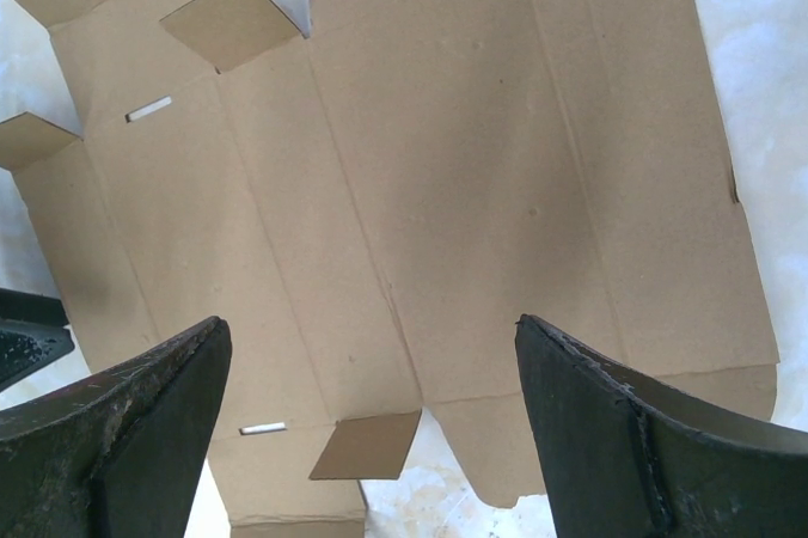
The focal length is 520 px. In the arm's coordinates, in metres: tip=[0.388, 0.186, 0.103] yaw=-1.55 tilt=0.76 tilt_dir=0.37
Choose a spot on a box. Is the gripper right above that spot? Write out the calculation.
Box: pixel (373, 185)
Spot straight below the gripper: (436, 271)
Offset right in the image: about -0.029 m
Offset up in the image: about 0.037 m
Image right, in the arm's axes = (cos(yaw), sin(yaw)) = (cos(-1.55), sin(-1.55)) = (0.021, -1.000)
Image up, in the arm's axes = (-sin(yaw), cos(yaw)) = (1.000, 0.021)
Move = offset right * image right + offset up * image up = -0.029 * (0.021, -1.000) + 0.037 * (1.000, 0.021) = (0.036, 0.030) m
Goal = tip + move = (0.388, 0.186) + (0.036, 0.030) = (0.424, 0.216) m
Length of the move = sqrt(0.036^2 + 0.030^2) = 0.047 m
Lined up (within 0.02 m)? 0.047 >= 0.02, so no
